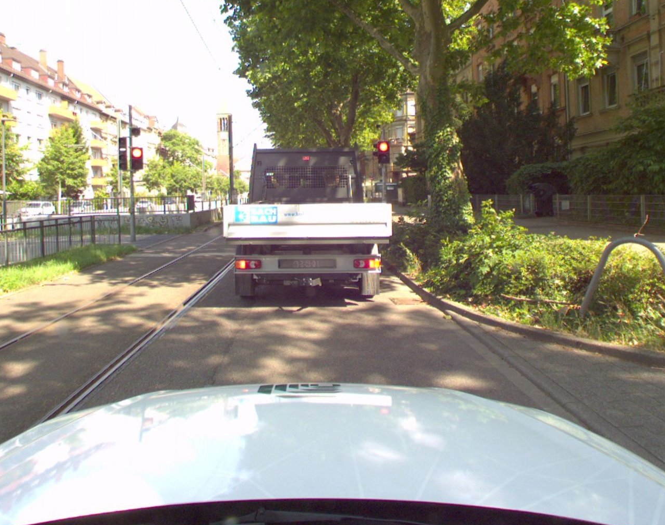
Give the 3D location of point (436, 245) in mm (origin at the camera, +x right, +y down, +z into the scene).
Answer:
(1851, -359, 9449)

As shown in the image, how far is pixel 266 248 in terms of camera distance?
6962 mm

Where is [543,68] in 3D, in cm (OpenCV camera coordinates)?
(509, -469, 1225)

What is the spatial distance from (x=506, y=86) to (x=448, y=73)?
17.8m

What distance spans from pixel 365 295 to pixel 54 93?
67.0 metres

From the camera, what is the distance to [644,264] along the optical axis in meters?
5.50

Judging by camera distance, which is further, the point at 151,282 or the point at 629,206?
the point at 629,206

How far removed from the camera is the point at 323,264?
6820 millimetres

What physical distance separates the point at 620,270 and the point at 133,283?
7303 millimetres

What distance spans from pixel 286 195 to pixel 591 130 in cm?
2342

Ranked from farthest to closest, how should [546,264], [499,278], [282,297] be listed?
1. [282,297]
2. [499,278]
3. [546,264]

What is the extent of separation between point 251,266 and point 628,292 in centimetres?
423

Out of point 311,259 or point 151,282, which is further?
point 151,282

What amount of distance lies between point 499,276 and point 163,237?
13.8 m

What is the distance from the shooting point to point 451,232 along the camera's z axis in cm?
954

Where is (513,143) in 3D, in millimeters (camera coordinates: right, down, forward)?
(8642, -5771, 24739)

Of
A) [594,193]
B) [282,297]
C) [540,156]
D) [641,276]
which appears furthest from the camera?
[540,156]

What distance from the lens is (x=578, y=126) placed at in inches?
1102

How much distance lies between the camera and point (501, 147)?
81.2 feet

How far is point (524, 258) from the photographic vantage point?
6.31 meters

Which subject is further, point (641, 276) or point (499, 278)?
point (499, 278)

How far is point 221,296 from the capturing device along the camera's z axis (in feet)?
24.9

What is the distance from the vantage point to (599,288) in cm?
581
